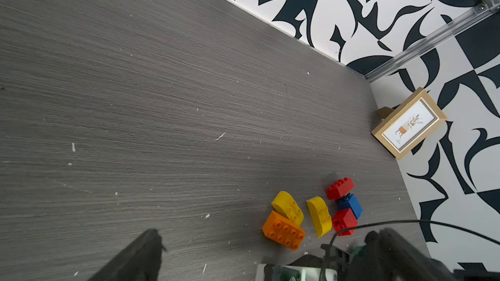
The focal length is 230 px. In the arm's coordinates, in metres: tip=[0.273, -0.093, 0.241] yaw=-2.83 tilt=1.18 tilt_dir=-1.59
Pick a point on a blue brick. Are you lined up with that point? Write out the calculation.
Blue brick: at (353, 205)
Going straight down, the gripper lands at: (136, 265)
Gap right in the picture: about 0.378 m
Gap up in the picture: about 0.107 m
Picture right, in the arm's axes = (cos(yaw), sin(yaw)) = (cos(-2.83), sin(-2.83)) = (-0.952, -0.307)
Picture up, in the arm's axes = (-sin(yaw), cos(yaw)) = (0.307, -0.952)
Move = gap right * picture right + gap up * picture up = 0.378 * (-0.952, -0.307) + 0.107 * (0.307, -0.952) = (-0.327, -0.218) m
New position = tip + move = (0.273, -0.093) + (-0.327, -0.218) = (-0.054, -0.311) m
Length of the move = sqrt((-0.327)^2 + (-0.218)^2) = 0.393 m
Lined up (within 0.02 m)? 0.393 >= 0.02, so no
